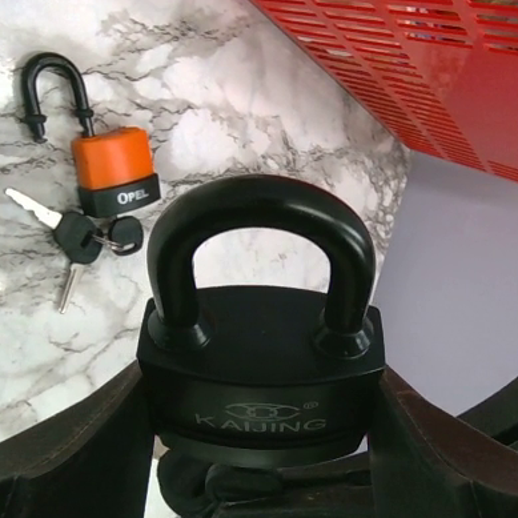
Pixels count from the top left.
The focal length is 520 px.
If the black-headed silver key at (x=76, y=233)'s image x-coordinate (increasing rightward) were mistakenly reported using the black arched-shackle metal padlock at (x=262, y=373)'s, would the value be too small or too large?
Too large.
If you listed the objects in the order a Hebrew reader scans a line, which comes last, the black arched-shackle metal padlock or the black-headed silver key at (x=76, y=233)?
The black-headed silver key.
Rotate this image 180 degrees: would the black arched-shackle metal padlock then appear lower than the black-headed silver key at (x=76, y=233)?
No.
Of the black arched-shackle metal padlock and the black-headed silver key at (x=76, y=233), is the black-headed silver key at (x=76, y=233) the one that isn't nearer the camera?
Yes.
